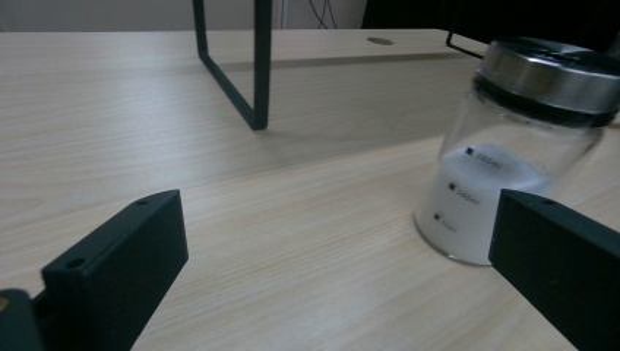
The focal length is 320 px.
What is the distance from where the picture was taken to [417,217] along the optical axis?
0.20m

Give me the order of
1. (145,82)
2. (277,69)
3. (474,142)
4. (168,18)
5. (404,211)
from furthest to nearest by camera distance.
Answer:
(168,18) > (277,69) > (145,82) > (404,211) > (474,142)

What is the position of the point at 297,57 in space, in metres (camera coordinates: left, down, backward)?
(0.017, -0.160, -0.429)

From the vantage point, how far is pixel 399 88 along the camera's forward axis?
0.39 meters

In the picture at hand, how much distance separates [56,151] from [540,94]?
0.28m

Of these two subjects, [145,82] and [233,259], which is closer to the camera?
[233,259]

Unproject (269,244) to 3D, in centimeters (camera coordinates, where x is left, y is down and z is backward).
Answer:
(2.2, 3.8, -17.4)

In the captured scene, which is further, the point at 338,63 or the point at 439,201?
the point at 338,63

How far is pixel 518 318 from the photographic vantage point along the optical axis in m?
0.16

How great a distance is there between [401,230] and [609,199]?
0.19 m

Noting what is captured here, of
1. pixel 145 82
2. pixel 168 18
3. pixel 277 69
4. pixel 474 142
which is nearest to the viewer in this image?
pixel 474 142

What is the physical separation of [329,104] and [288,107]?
0.148 feet

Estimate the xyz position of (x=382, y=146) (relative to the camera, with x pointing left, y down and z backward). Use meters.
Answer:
(-0.062, -0.025, -0.271)

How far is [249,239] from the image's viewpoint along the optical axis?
0.18 m

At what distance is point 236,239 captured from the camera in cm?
17.4

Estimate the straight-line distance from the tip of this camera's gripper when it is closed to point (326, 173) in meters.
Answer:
0.12

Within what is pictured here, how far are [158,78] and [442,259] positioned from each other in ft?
1.02

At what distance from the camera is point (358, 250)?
0.582 feet

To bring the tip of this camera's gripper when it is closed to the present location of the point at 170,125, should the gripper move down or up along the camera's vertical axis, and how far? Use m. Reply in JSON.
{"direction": "up", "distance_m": 0.049}

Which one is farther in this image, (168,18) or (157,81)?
(168,18)

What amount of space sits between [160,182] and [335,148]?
0.434 feet

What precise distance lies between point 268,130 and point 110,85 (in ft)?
0.54

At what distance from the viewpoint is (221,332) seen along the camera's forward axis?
0.13 meters

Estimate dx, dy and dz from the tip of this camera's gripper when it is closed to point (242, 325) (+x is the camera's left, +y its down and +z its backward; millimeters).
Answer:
(39, 58, -24)

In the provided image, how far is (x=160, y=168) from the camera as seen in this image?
21.3cm

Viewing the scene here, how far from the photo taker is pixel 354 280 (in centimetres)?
16.2

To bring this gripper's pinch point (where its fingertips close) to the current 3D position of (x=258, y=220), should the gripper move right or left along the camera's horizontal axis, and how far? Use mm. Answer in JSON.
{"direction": "left", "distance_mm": 40}
